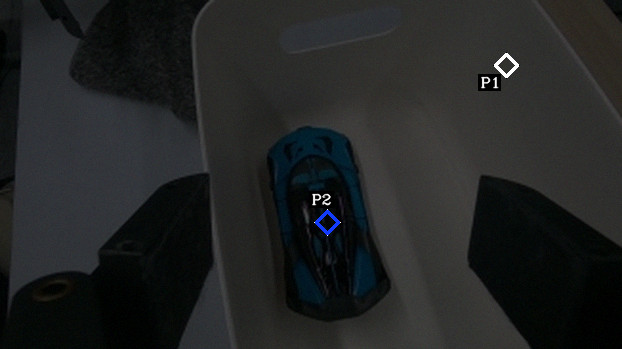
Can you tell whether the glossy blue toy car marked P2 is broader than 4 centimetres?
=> Yes
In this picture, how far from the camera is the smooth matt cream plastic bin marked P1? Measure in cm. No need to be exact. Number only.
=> 25
